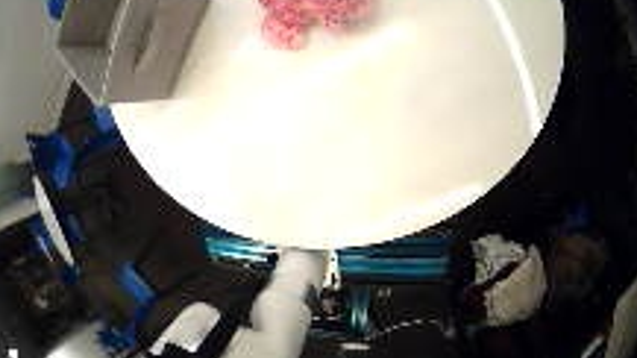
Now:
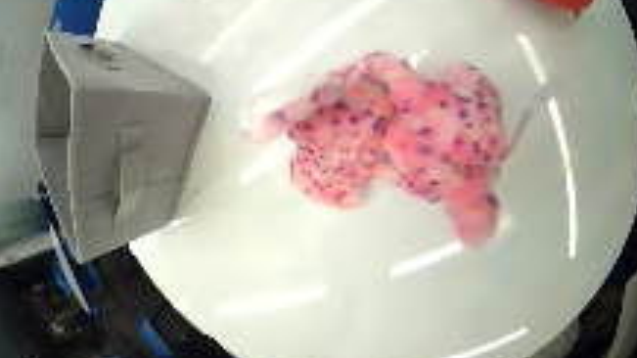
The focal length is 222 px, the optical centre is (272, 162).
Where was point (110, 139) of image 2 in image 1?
[150, 4]
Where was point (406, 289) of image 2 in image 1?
[338, 109]
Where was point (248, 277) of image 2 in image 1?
[227, 125]
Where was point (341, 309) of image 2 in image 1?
[295, 136]
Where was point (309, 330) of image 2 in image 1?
[272, 164]
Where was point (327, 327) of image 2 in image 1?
[285, 157]
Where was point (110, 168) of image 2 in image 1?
[144, 25]
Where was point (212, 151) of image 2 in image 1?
[209, 33]
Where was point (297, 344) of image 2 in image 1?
[264, 185]
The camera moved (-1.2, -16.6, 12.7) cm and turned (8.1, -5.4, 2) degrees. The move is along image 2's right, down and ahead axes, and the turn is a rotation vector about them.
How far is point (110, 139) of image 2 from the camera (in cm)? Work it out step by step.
In image 1: (150, 4)
Lens distortion: too large to triangulate
Depth by eye ≈ 17.3 cm
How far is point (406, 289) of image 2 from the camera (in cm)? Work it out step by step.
In image 1: (338, 109)
Lens distortion: too large to triangulate
Depth by eye ≈ 18.4 cm
